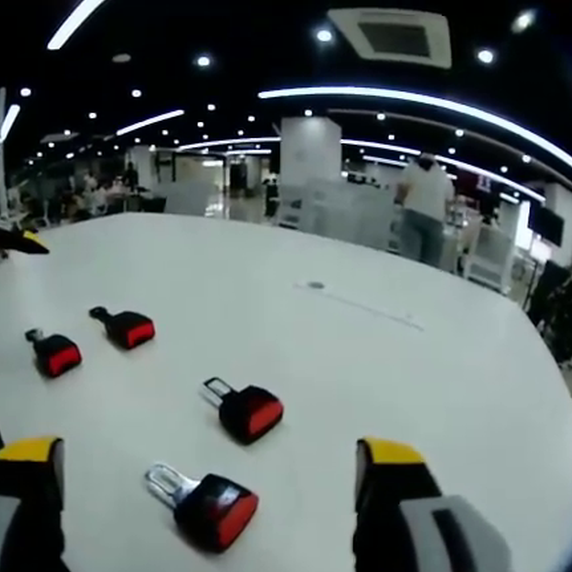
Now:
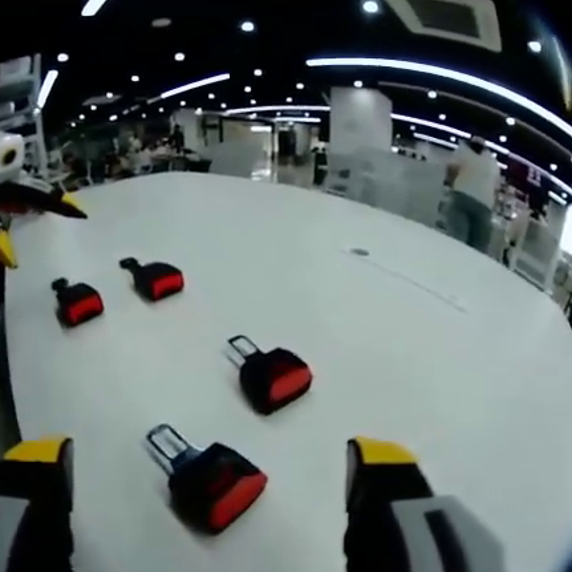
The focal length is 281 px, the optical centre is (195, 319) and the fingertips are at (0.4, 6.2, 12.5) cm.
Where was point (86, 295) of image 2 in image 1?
[64, 346]
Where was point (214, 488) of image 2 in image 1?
[216, 511]
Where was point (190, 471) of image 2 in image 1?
[190, 501]
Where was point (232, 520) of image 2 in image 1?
[234, 539]
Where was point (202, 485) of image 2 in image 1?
[204, 510]
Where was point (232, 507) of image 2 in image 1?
[233, 526]
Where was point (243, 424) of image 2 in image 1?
[227, 456]
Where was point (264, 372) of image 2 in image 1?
[241, 408]
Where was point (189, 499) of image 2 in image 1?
[194, 525]
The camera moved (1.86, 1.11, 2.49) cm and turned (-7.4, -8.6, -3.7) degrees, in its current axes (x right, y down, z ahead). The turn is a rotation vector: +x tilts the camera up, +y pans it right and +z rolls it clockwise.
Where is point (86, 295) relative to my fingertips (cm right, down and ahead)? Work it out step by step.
Same point in image 1: (64, 346)
Lens distortion: too large to triangulate
Depth ≈ 32.8 cm
Right of the camera ≈ -13.5 cm
Down from the camera ≈ -3.1 cm
From the fingertips = (right, down, depth) - fingertips = (-13.5, -3.1, 32.8) - (0.4, 6.2, 12.5) = (-13.9, -9.3, 20.3) cm
Is that point where the fingertips would close? no
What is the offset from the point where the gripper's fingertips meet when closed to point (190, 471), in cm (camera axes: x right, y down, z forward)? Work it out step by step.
Same point in image 1: (190, 501)
Lens distortion: too large to triangulate
Depth ≈ 15.5 cm
Right of the camera ≈ -0.3 cm
Down from the camera ≈ 9.4 cm
From the fingertips = (right, down, depth) - fingertips = (-0.3, 9.4, 15.5) - (0.4, 6.2, 12.5) = (-0.7, 3.2, 3.0) cm
Is that point where the fingertips would close? no
